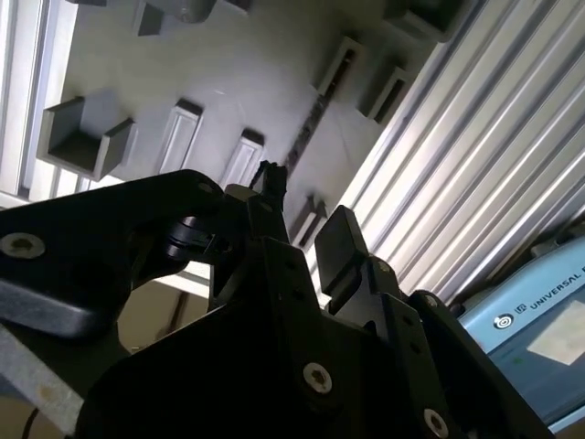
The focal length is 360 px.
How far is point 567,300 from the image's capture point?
0.308 metres

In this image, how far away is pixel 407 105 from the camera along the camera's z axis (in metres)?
0.256

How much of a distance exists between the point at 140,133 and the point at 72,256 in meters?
0.204

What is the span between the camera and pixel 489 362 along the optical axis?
0.093 m

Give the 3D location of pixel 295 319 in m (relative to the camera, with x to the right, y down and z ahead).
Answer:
(0.001, 0.020, 0.072)

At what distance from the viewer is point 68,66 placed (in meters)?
0.230

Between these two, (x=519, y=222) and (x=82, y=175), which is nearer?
(x=82, y=175)

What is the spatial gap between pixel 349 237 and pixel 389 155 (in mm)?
166

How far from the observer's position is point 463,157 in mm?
277

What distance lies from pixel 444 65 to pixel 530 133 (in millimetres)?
90

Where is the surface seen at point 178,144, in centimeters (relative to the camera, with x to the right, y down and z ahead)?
(-7.8, -5.1, 25.0)

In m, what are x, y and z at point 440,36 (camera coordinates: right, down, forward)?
(0.080, -0.099, 0.194)

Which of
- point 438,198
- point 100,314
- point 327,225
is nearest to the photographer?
point 100,314

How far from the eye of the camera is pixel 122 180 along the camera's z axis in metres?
0.267

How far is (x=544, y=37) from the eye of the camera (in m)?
0.238

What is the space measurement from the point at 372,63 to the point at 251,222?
0.587 ft

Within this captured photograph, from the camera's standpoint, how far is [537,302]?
11.90 inches

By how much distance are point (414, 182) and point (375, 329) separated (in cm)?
21.4

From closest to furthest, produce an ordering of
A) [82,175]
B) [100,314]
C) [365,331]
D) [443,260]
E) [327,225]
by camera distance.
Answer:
1. [100,314]
2. [365,331]
3. [327,225]
4. [82,175]
5. [443,260]

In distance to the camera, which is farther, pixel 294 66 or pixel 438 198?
pixel 438 198

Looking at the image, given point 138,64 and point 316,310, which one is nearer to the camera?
point 316,310

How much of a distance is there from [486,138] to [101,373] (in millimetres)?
289

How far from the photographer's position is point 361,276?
4.43 inches
